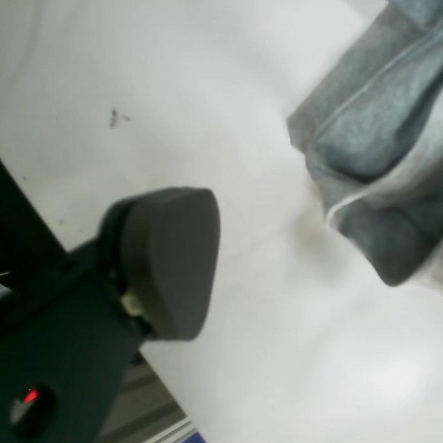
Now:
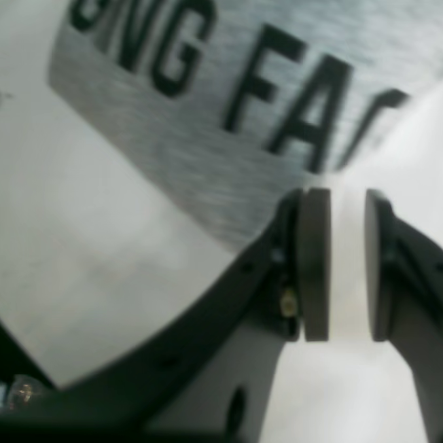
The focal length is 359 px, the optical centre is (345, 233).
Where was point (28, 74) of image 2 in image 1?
[145, 99]
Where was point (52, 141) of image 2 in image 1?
[161, 163]
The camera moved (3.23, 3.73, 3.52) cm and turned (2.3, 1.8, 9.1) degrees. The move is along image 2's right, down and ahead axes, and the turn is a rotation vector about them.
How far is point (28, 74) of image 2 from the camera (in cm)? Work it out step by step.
Same point in image 1: (145, 99)
Lens distortion: too large to triangulate
Depth by eye ≈ 21.9 cm
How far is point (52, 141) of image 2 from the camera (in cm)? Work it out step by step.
Same point in image 1: (161, 163)
Lens distortion: small
Without the rotation = (161, 163) rotated by (-2.3, -1.8, -9.1) degrees = (140, 208)
Shift in x = 140 - 52 = 88 px
Pixels from centre = 140 - 345 = -205 px
Depth = (focal length × move right - pixels from centre × move ahead) / shift = (359 × 3.23 - (-205) × 3.52) / 88 = (1159.57 - (-721.6)) / 88 = 1881.17 / 88 = 21.4 cm
